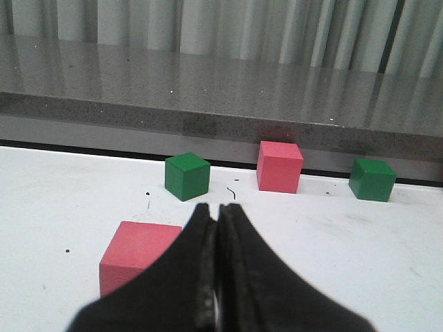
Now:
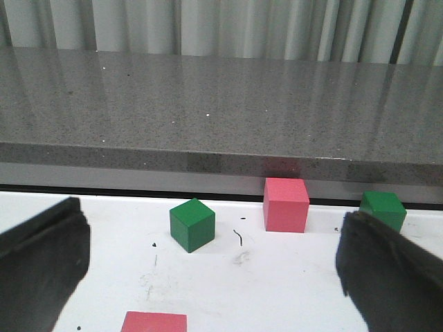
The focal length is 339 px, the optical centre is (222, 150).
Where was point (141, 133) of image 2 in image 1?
[140, 96]
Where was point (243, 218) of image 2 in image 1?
[236, 179]
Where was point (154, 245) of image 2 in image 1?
[147, 193]
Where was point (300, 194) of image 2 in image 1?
[294, 153]
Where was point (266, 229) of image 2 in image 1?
[260, 189]
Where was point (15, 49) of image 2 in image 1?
[17, 36]
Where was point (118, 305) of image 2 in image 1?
[109, 235]
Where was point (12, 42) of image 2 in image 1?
[14, 32]
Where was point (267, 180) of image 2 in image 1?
[262, 142]
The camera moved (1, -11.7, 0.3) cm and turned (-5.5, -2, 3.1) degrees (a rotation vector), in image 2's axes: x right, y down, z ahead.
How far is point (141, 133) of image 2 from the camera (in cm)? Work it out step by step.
Same point in image 1: (140, 96)
Lens distortion: small
Corrected for the turn = (140, 96) rotated by (5.5, 2, -3.1) degrees = (147, 67)
Parallax in y = 67 − 133 = -66 px
Pixels from centre = 67 − 150 = -83 px
Depth = (focal length × move down − pixels from centre × move ahead) ÷ parallax = (339 × (-11.7) − (-83) × 0.3) ÷ (-66) = (-3966.3 − (-24.9)) ÷ (-66) = -3941.4 ÷ (-66) = 59.7 cm
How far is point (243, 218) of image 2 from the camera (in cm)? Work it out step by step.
Same point in image 1: (236, 179)
Lens distortion: small
Corrected for the turn = (236, 179) rotated by (5.5, 2, -3.1) degrees = (248, 145)
Parallax in y = 145 − 218 = -73 px
Pixels from centre = 145 − 150 = -5 px
Depth = (focal length × move down − pixels from centre × move ahead) ÷ parallax = (339 × (-11.7) − (-5) × 0.3) ÷ (-73) = (-3966.3 − (-1.5)) ÷ (-73) = -3964.8 ÷ (-73) = 54.3 cm
